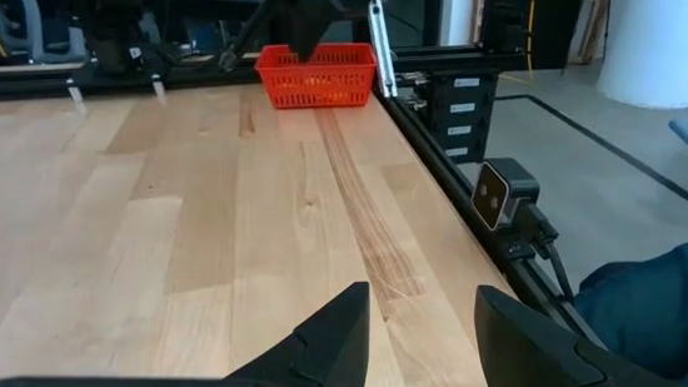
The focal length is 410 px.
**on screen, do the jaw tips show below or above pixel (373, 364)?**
above

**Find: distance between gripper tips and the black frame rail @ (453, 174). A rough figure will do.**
about 0.31 meters

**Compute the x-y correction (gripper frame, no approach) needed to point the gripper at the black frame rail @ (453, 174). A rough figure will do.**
0.06 meters to the right / 0.03 meters down

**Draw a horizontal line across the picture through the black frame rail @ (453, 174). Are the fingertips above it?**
no

